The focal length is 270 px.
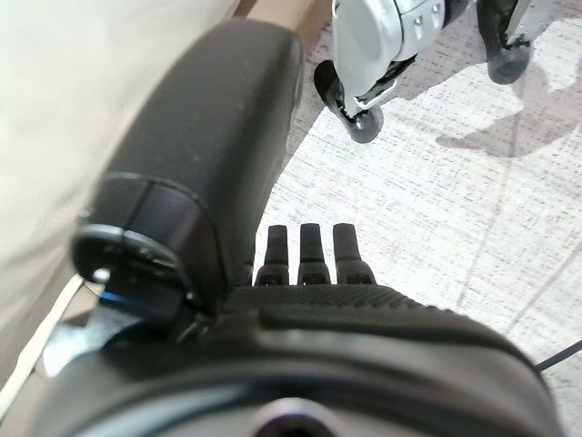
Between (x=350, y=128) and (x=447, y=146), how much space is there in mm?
185

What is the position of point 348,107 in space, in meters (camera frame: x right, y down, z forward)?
(0.148, -0.200, 0.511)

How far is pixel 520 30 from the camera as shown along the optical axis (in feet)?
1.395

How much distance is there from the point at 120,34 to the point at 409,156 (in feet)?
1.698

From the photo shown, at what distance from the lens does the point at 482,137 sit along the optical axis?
51.2 centimetres

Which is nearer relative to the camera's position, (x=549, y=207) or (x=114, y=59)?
(x=114, y=59)

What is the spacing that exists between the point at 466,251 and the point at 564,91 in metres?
0.324

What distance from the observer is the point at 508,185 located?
50.0cm

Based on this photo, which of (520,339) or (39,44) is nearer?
(39,44)

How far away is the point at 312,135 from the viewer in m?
0.609

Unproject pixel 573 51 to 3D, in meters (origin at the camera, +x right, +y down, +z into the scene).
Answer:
(0.535, -0.288, 0.466)

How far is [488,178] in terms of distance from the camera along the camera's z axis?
0.509 metres

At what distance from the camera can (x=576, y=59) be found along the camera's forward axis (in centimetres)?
46.5

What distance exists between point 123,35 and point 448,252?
628 mm

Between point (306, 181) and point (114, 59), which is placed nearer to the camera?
point (114, 59)

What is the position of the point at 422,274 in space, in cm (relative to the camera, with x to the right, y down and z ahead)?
(30.4, 11.6, 54.7)

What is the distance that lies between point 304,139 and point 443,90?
27.9 cm

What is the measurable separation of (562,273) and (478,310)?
0.495 ft

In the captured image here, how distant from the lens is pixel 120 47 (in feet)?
1.096

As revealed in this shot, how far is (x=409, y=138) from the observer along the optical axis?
0.550m

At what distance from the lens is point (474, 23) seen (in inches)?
20.28
